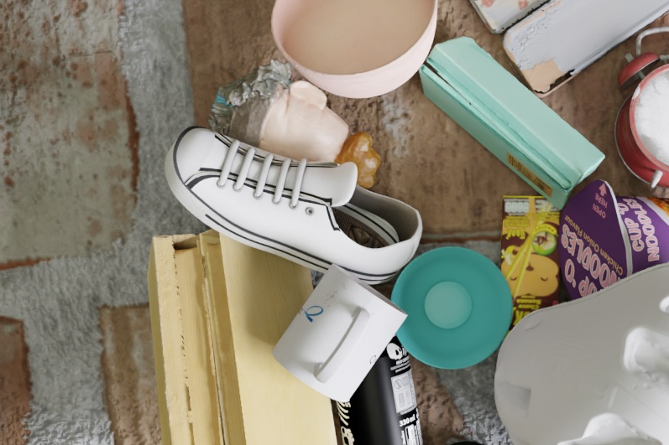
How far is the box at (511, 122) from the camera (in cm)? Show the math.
Endpoints: (430, 51), (580, 182)
Actual size ≈ 19.3 cm
Size in the image = √((580 − 430)² + (182 − 51)²) = 199 px
Focal length ≈ 770 px
Distance = focal length × actual size ÷ size in the image = 770 × 19.3 ÷ 199 = 74.7 cm
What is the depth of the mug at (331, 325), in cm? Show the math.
Endpoints: (372, 287), (304, 383)
Actual size ≈ 10.5 cm
Size in the image = √((372 − 304)² + (383 − 287)²) = 118 px
Distance = focal length × actual size ÷ size in the image = 770 × 10.5 ÷ 118 = 68.5 cm
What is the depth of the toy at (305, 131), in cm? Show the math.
Endpoints: (216, 94), (380, 158)
Actual size ≈ 17.4 cm
Size in the image = √((380 − 216)² + (158 − 94)²) = 176 px
Distance = focal length × actual size ÷ size in the image = 770 × 17.4 ÷ 176 = 76.1 cm
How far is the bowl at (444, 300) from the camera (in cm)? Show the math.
Endpoints: (451, 246), (451, 369)
Actual size ≈ 12.5 cm
Size in the image = 369 − 246 = 123 px
Distance = focal length × actual size ÷ size in the image = 770 × 12.5 ÷ 123 = 78.3 cm
